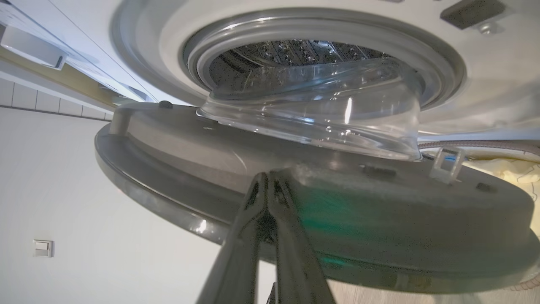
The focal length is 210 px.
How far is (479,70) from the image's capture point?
0.139m

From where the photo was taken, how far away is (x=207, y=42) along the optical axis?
0.564 feet

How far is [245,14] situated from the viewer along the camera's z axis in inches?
5.42

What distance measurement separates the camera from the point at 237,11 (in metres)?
0.135

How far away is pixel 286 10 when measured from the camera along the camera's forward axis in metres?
0.126

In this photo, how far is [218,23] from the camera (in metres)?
0.151

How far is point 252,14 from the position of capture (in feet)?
0.445

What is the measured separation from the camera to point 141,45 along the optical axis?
0.685ft

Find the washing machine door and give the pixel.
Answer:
[379,215]
